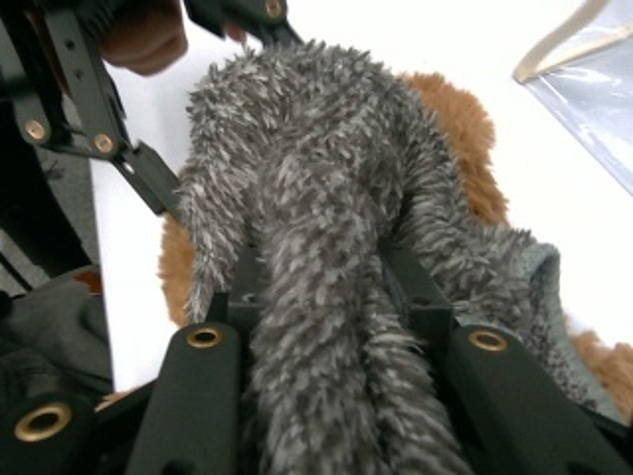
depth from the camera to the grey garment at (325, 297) 7.4 cm
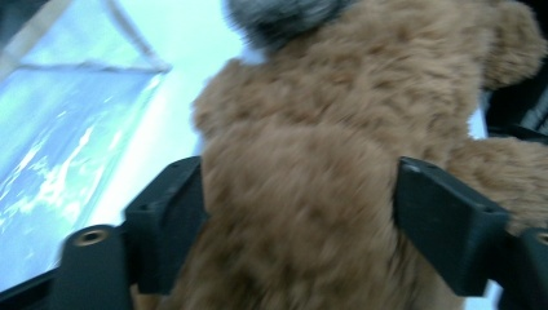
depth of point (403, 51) 14.1 cm
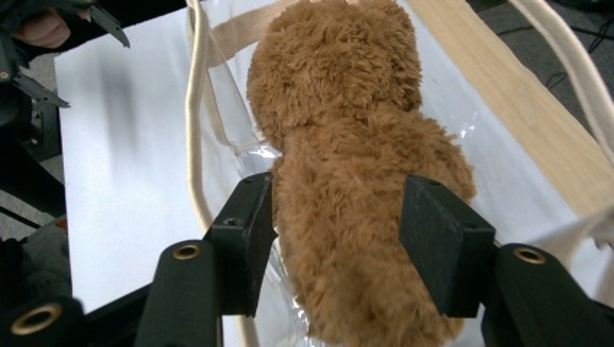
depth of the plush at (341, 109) 19.8 cm
